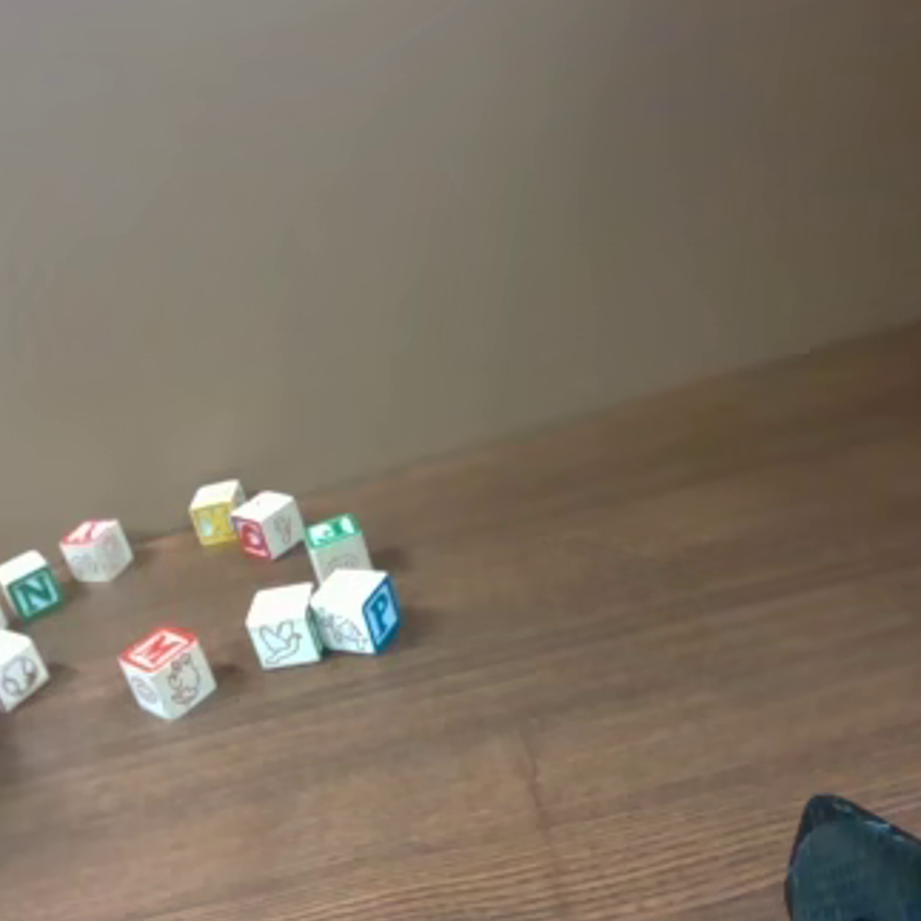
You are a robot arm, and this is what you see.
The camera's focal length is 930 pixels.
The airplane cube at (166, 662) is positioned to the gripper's left.
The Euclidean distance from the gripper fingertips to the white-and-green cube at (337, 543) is 406 mm.
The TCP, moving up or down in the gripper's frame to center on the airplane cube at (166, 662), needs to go 181 mm down.
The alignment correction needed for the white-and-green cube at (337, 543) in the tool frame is 7 mm left and 158 mm down.
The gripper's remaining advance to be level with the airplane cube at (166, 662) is 293 mm.
